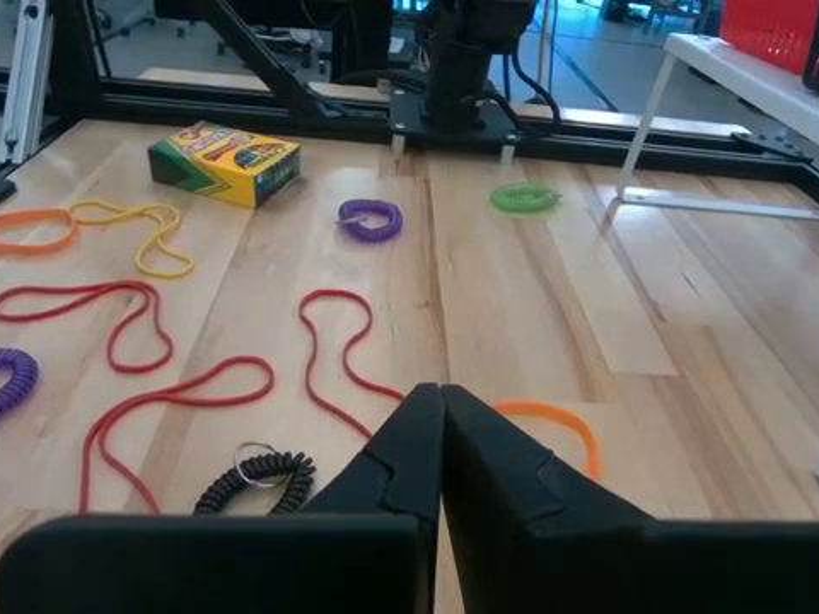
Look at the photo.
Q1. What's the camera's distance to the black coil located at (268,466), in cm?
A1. Around 23.2 centimeters.

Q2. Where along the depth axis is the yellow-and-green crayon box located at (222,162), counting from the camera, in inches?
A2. Around 16.5 inches.

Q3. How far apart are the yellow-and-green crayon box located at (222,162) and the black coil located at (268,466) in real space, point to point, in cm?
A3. Around 26.9 centimeters.

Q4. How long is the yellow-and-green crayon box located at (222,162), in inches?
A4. Around 4.4 inches.

